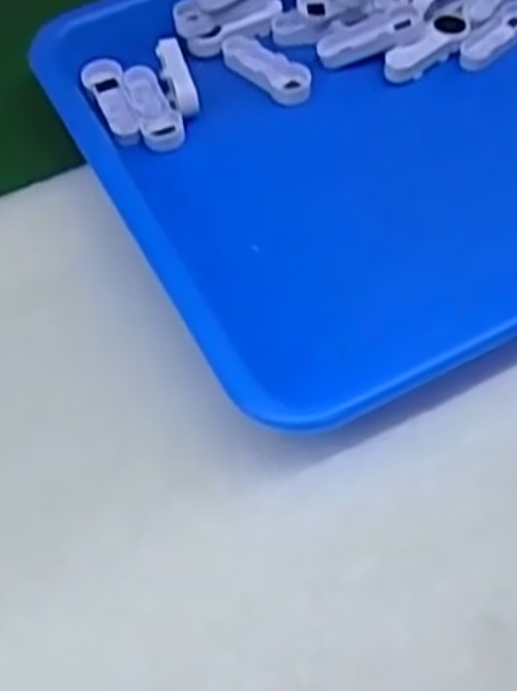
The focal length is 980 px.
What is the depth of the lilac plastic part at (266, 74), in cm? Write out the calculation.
Edges: (221, 46), (310, 94)
True span ≈ 4.8 cm
Span in the image = √((310 - 221)² + (94 - 46)²) = 101 px
Distance from the camera = focal length · true span / span in the image = 980 · 4.8 / 101 = 46.6 cm
